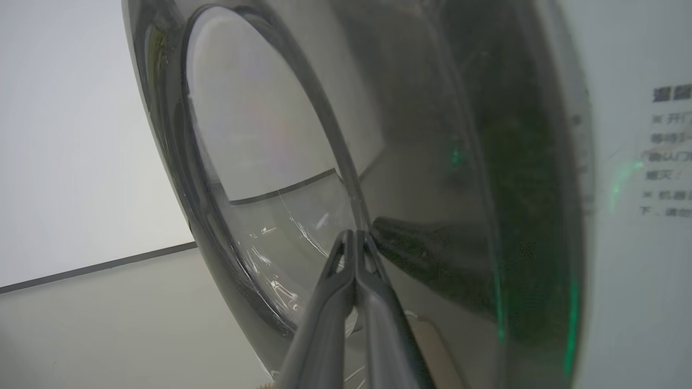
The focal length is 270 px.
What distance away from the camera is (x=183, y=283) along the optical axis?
104.1 centimetres

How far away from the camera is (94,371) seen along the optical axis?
2.232 feet

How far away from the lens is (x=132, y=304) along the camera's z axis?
0.94 meters

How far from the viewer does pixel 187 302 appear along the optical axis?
2.983 ft

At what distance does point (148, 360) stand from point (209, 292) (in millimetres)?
272

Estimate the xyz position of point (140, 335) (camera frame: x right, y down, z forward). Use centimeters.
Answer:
(-62.8, 44.0, 79.7)

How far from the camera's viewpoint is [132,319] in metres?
0.88

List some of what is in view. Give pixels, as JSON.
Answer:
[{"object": "washing machine door", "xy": [514, 243]}]

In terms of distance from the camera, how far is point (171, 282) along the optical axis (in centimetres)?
106.7

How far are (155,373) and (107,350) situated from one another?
25.9cm

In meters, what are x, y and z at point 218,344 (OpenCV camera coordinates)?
(-0.331, 0.400, 0.692)

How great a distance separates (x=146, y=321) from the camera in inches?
33.71

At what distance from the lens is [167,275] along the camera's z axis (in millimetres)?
1097
